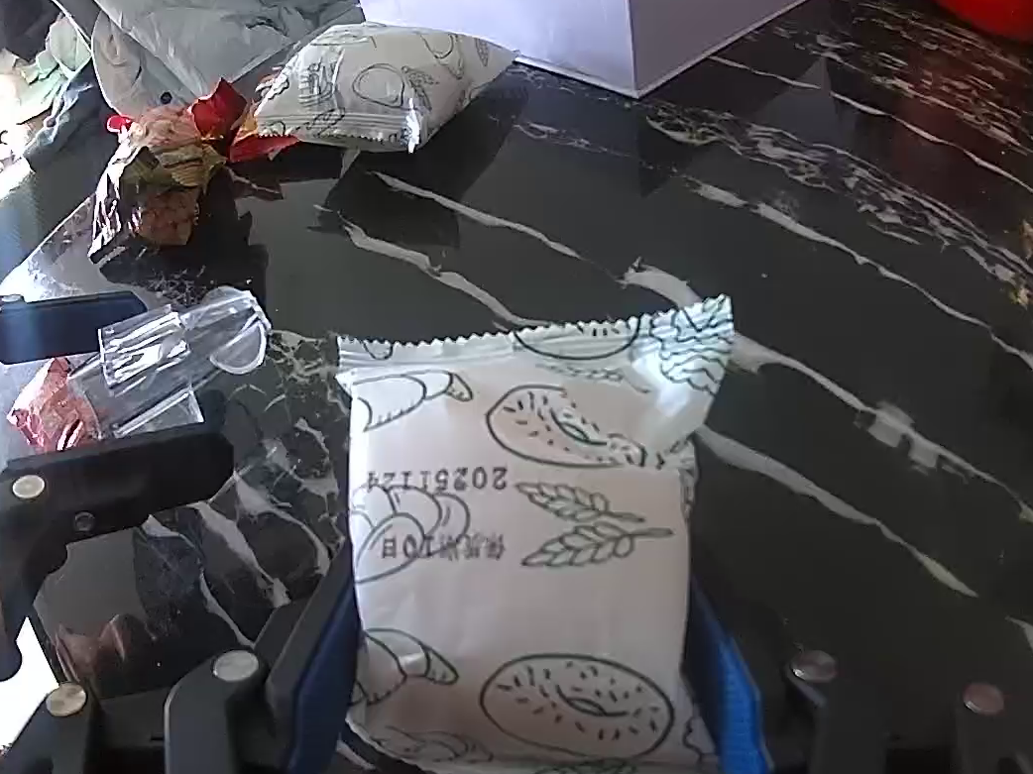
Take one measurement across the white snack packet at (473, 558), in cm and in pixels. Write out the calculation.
Actual size ≈ 5.4 cm
Opposite edges: (354, 563), (688, 551)
Apparent size = √((688 − 354)² + (563 − 551)²) = 334 px
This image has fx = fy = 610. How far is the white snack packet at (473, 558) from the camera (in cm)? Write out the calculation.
Distance from the camera = focal length × actual size / apparent size = 610 × 5.4 / 334 = 9.9 cm
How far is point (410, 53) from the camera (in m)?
0.21
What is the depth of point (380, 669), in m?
0.09
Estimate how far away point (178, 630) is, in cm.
14.1
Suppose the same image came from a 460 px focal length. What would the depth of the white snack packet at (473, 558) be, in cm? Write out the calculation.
Distance from the camera = focal length × actual size / apparent size = 460 × 5.4 / 334 = 7.4 cm
